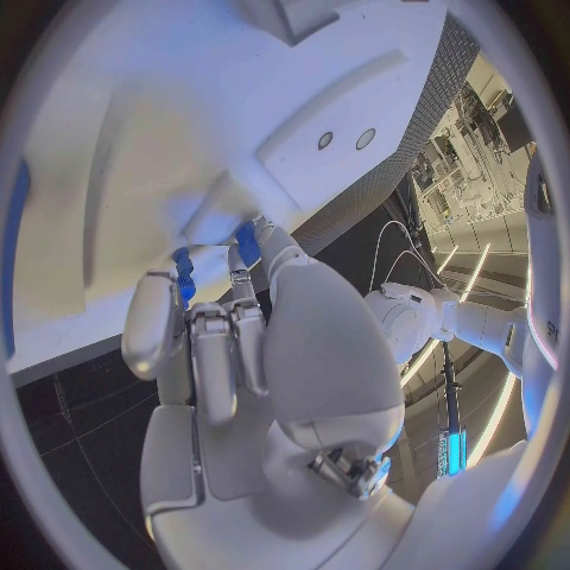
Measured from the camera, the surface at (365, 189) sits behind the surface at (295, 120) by 18.9 centimetres.
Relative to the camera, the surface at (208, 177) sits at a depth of 7.6 centimetres.
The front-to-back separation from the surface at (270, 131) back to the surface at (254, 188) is 3.2 centimetres.
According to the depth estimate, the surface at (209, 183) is 8.0 centimetres from the camera.
